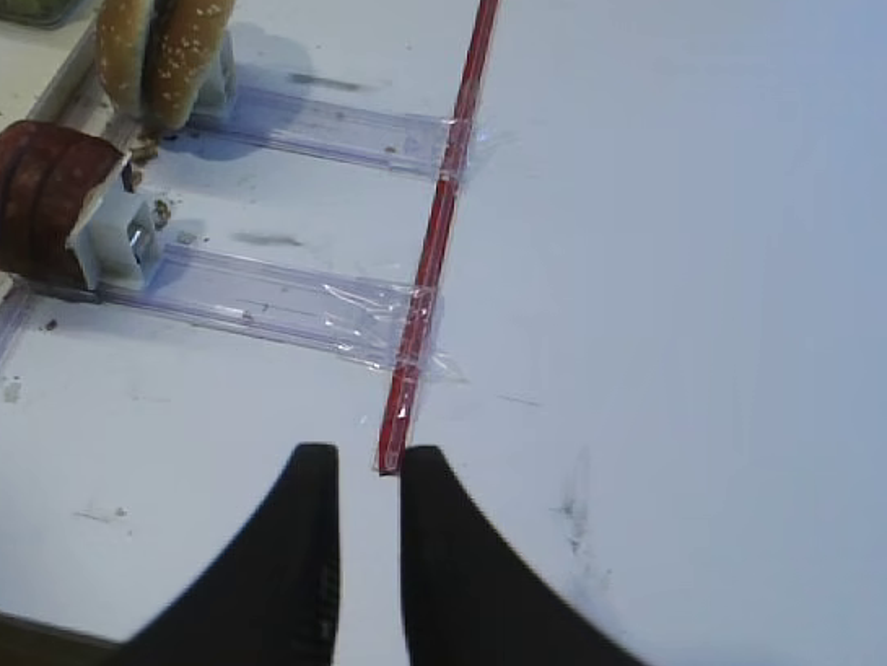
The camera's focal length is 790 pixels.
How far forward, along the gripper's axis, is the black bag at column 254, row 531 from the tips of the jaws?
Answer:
I don't see a black bag.
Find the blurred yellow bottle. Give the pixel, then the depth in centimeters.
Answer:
I can't answer that: there isn't a blurred yellow bottle in the photo.
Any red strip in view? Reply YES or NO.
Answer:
YES
